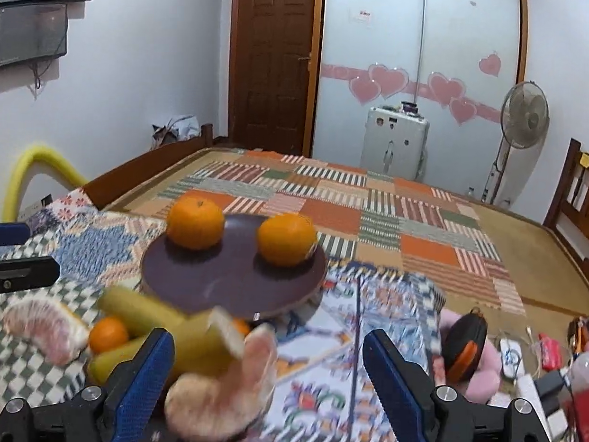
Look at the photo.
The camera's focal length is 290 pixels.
> Fingers open to 0.03 metres. Is the small orange near 287,237 too wide for them? Reply YES or NO.
YES
> camera frame: the location of the purple plate near 229,276 relative to the small orange near 287,237, as left/right, up/down, forward/back distances? (Unit: metres) Roughly is fine. Use signs: + is left and down and forward.
(+0.06, +0.04, +0.01)
